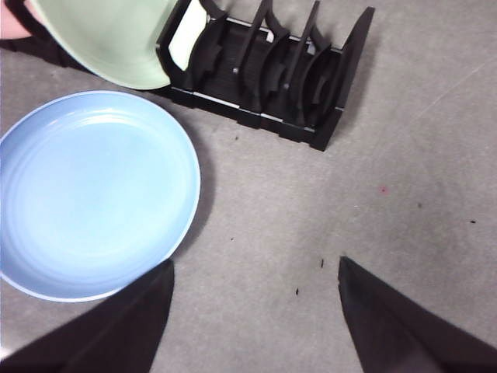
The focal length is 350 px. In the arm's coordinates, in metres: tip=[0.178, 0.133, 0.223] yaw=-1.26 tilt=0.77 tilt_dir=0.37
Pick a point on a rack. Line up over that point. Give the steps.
Rack: pixel (291, 74)
Spot straight below the gripper: (266, 307)
Offset right in the picture ≈ 0.024 m
Offset up in the picture ≈ 0.186 m
Picture right, in the arm's axes = (cos(yaw), sin(yaw)) = (cos(-1.26), sin(-1.26)) = (0.306, -0.952)
Picture up, in the arm's axes = (-sin(yaw), cos(yaw)) = (0.952, 0.306)
Move = offset right × picture right + offset up × picture up = 0.024 × (0.306, -0.952) + 0.186 × (0.952, 0.306) = (0.184, 0.034) m
Target = tip + move = (0.178, 0.133) + (0.184, 0.034) = (0.362, 0.167) m
Distance to move = √(0.184² + 0.034²) = 0.187 m
Lined up before moving (within 0.02 m)? 0.187 ≥ 0.02, so no
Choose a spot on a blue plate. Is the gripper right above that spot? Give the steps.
Blue plate: pixel (89, 190)
Spot straight below the gripper: (266, 307)
Offset right in the picture ≈ -0.169 m
Offset up in the picture ≈ 0.104 m
Picture right, in the arm's axes = (cos(yaw), sin(yaw)) = (cos(-1.26), sin(-1.26)) = (0.306, -0.952)
Picture up, in the arm's axes = (-sin(yaw), cos(yaw)) = (0.952, 0.306)
Move = offset right × picture right + offset up × picture up = -0.169 × (0.306, -0.952) + 0.104 × (0.952, 0.306) = (0.047, 0.193) m
Target = tip + move = (0.178, 0.133) + (0.047, 0.193) = (0.225, 0.326) m
Distance to move = √(0.047² + 0.193²) = 0.199 m
Lined up (within 0.02 m)? 0.199 ≥ 0.02, so no
